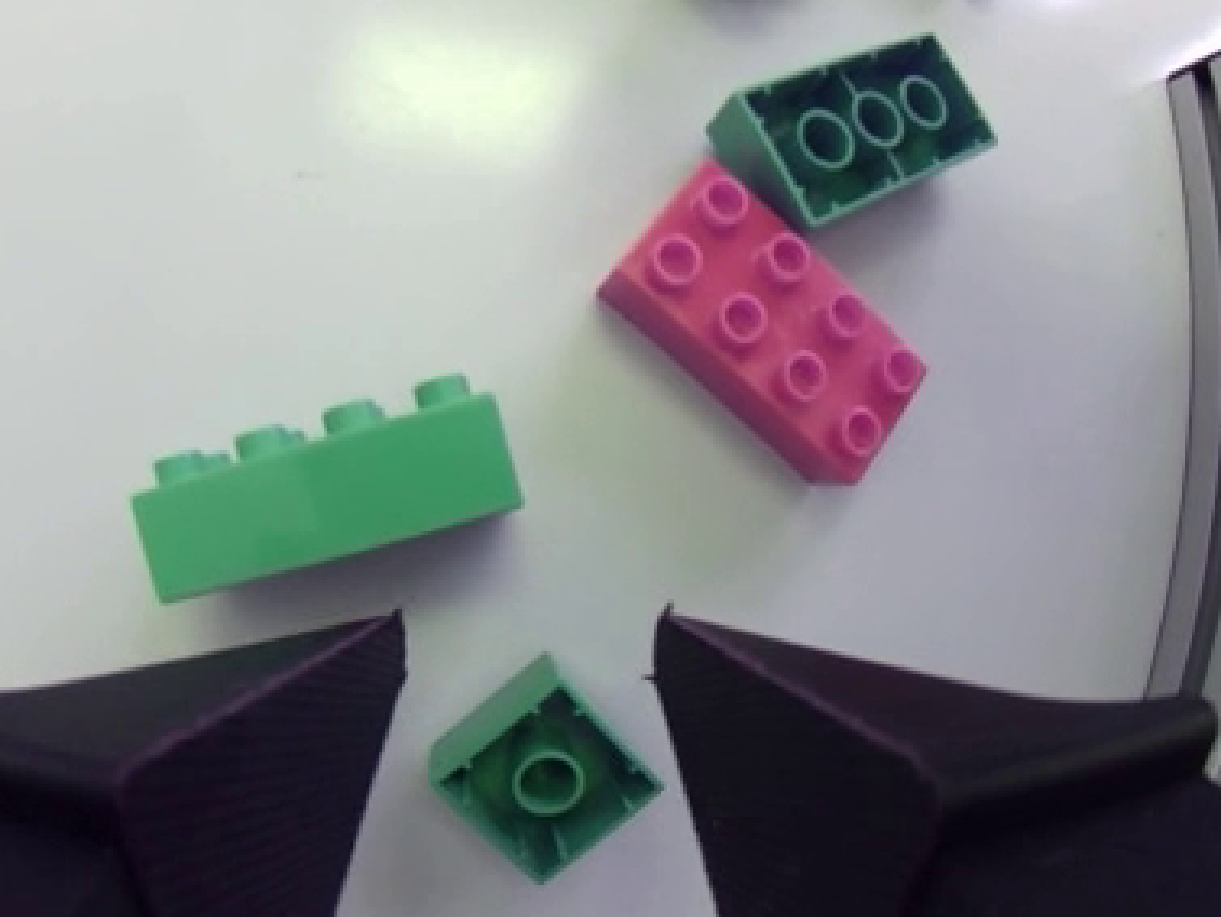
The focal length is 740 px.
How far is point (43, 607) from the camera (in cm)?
13.5
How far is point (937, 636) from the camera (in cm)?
15.4
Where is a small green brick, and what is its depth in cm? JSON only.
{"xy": [542, 769], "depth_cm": 13.0}
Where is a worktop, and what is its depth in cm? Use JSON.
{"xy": [1128, 558], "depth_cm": 16.2}
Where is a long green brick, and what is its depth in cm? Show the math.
Location: (325, 494)
Edges: (307, 434), (343, 558)
Size in pixels = √((343 − 307)² + (558 − 434)²) = 129 px
Physical size ≈ 2.0 cm
Distance = focal length × physical size / size in pixels = 740 × 2.0 / 129 = 11.5 cm
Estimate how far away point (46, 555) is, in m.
0.136
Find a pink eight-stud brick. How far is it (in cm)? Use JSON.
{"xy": [769, 322], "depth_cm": 13.2}
